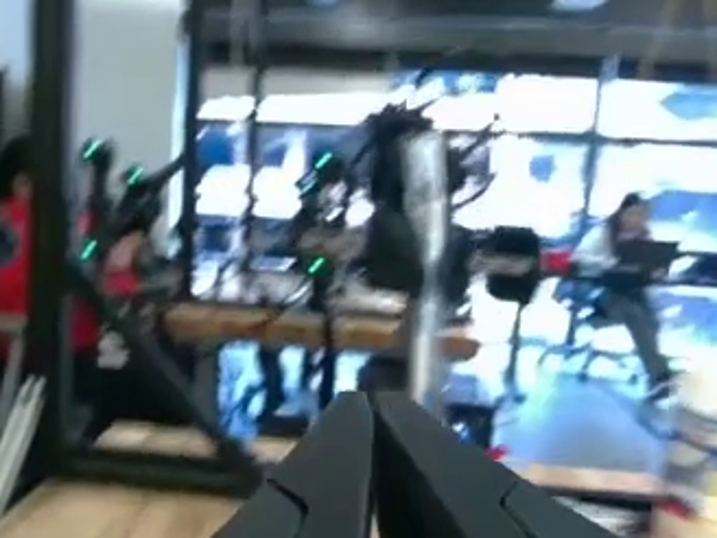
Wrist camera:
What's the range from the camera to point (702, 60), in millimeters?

The depth is 4156 millimeters.

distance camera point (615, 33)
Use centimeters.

Looks like 418.1 centimeters.

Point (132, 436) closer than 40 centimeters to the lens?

no

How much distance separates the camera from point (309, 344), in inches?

Maybe 66.3 inches.

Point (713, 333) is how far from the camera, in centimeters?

Estimated at 408.8 centimeters.

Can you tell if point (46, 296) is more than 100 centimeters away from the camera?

no

